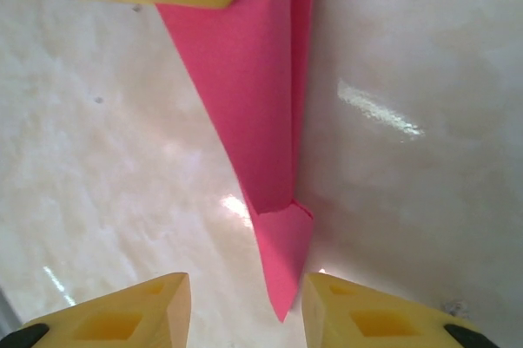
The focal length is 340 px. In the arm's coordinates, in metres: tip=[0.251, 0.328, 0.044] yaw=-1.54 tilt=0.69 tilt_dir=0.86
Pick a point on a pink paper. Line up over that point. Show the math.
Pink paper: at (243, 51)
Where the gripper would land: (286, 264)
Gap right in the picture ≈ 0.002 m
Gap up in the picture ≈ 0.063 m
Picture right, in the arm's axes = (cos(yaw), sin(yaw)) = (cos(-1.54), sin(-1.54)) = (0.031, -1.000)
Picture up, in the arm's axes = (-sin(yaw), cos(yaw)) = (1.000, 0.031)
Move = gap right × picture right + gap up × picture up = 0.002 × (0.031, -1.000) + 0.063 × (1.000, 0.031) = (0.063, 0.000) m
Target = tip + move = (0.251, 0.328) + (0.063, 0.000) = (0.314, 0.328) m
Length of the move = √(0.063² + 0.000²) = 0.063 m
Lined up before the move (within 0.02 m)? 0.063 ≥ 0.02, so no
